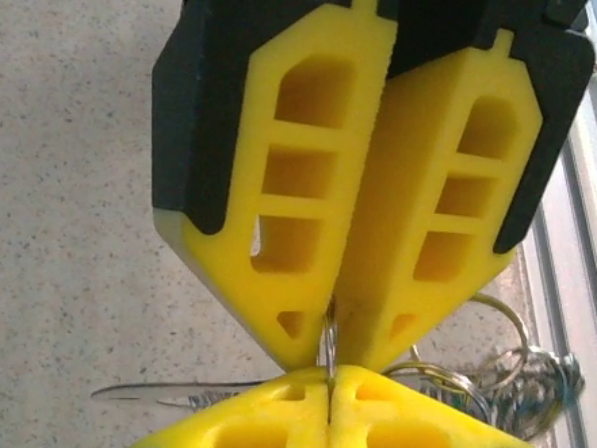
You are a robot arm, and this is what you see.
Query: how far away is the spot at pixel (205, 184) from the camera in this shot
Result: 7.2 cm
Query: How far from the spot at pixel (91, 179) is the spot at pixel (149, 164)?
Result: 4.3 cm
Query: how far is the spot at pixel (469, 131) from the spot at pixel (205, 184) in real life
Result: 4.7 cm
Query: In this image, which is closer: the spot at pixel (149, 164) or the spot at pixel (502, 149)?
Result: the spot at pixel (502, 149)
